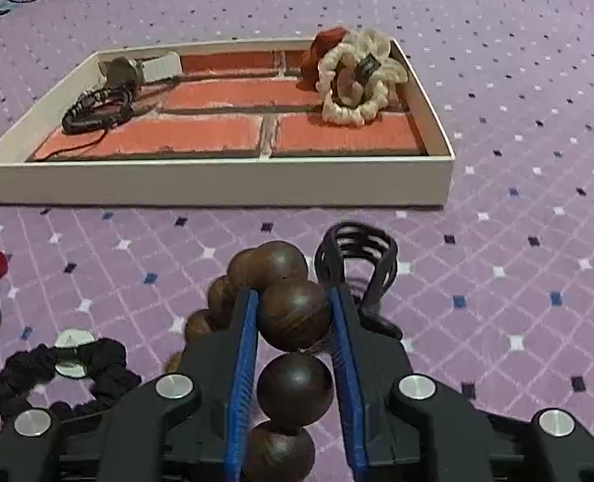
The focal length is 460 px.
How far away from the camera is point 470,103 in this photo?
15.32 inches

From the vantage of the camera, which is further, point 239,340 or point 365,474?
point 239,340

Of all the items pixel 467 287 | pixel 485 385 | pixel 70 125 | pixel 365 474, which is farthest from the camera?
pixel 70 125

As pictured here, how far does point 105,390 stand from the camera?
172 mm

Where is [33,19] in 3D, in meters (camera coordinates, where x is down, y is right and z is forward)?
(-0.479, -0.591, 0.820)

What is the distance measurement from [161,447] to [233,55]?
0.45 metres

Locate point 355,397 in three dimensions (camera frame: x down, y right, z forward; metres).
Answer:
(0.028, 0.010, 0.078)

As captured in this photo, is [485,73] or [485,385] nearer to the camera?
[485,385]

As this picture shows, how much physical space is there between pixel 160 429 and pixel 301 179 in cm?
21.6

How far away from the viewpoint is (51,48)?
617 millimetres

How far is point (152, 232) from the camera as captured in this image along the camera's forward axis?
26.9 centimetres

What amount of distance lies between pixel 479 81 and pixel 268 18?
33.8 cm

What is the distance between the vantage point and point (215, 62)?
45.9 cm

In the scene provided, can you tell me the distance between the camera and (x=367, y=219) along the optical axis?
275 mm

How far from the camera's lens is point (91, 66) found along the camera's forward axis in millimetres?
445

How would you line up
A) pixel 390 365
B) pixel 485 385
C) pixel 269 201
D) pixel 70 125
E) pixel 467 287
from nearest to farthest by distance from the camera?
pixel 390 365
pixel 485 385
pixel 467 287
pixel 269 201
pixel 70 125

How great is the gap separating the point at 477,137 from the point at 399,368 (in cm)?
30.6

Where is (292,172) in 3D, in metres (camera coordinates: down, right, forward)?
(-0.040, -0.003, 0.270)

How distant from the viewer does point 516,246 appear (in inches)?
9.79

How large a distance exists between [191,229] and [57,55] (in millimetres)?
498

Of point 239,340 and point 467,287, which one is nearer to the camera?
point 239,340

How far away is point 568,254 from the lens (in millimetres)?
236

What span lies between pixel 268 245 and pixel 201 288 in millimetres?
110
